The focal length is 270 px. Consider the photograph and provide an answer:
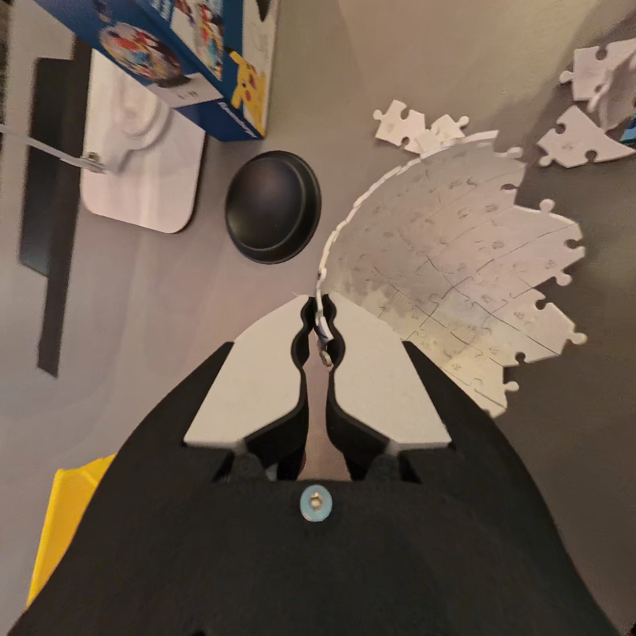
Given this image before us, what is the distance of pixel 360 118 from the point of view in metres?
0.195

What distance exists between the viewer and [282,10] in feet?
0.688

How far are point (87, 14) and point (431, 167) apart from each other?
0.177 m

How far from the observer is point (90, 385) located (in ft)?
1.101

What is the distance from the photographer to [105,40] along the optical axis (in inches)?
5.51

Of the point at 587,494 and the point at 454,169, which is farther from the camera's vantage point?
the point at 587,494

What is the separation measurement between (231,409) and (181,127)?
28.9 centimetres

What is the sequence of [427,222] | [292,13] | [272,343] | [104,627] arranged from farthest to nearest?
1. [292,13]
2. [427,222]
3. [272,343]
4. [104,627]

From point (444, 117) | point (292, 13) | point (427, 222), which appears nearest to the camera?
point (427, 222)

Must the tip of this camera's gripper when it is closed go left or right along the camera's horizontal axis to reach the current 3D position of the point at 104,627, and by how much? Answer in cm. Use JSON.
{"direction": "left", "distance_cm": 2.9}

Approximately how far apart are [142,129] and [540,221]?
0.331 meters

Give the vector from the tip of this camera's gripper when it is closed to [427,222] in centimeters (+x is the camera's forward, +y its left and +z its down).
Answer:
(0.3, -5.9, -4.2)

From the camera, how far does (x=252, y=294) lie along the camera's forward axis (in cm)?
24.0

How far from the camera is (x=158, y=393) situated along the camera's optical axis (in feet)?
0.959

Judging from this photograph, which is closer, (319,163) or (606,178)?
(606,178)

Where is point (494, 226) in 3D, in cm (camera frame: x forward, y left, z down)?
(14.3, -9.4, -4.9)

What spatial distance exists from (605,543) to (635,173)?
0.703ft

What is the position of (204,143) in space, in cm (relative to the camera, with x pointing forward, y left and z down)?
(24.6, 10.5, -16.1)

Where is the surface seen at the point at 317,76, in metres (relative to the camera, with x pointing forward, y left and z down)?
(0.204, 0.000, -0.184)

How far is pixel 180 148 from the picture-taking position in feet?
0.825

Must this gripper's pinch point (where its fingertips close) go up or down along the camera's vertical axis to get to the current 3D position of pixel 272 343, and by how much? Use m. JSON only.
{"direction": "down", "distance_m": 0.019}

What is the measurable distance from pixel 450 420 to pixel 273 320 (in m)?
0.068

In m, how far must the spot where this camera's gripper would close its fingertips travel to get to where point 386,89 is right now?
0.163

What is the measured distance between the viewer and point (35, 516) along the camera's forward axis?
41.3 cm

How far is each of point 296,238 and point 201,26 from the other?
0.128 m

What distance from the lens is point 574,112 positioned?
15.0 cm

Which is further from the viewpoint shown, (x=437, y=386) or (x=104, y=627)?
(x=437, y=386)
